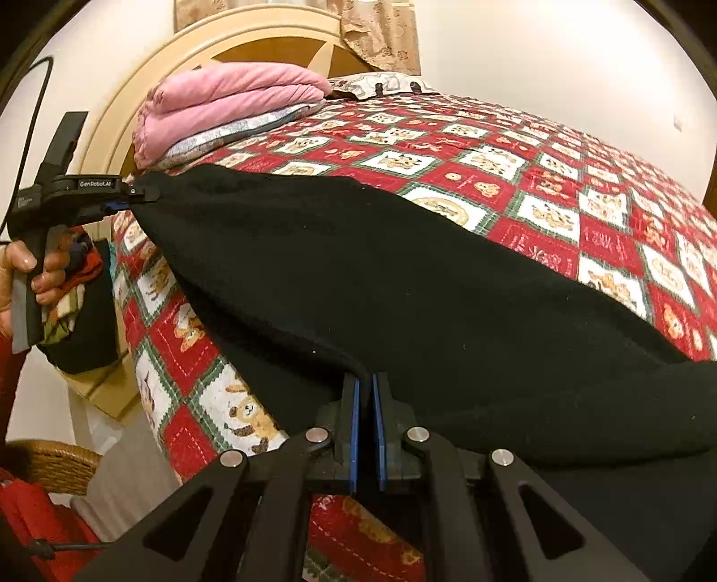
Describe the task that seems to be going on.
Folding or spreading out black fabric

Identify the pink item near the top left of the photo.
Folded pink bedding

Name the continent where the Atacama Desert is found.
The Atacama Desert is in South America.

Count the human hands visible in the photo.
There is one human hand visible.

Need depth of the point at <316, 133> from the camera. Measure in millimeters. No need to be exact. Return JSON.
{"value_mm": 442}

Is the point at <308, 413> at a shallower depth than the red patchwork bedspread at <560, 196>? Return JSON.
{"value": true}

